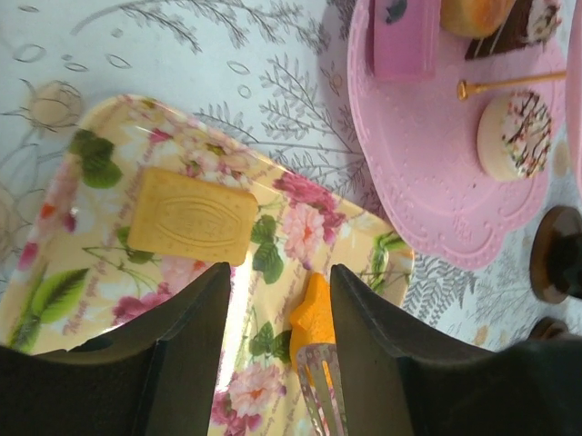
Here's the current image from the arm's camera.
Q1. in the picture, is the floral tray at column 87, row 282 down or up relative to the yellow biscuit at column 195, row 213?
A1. Down.

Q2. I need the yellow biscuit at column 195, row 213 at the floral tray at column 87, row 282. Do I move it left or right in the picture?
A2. Left.

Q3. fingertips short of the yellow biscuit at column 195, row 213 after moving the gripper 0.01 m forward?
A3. Yes.

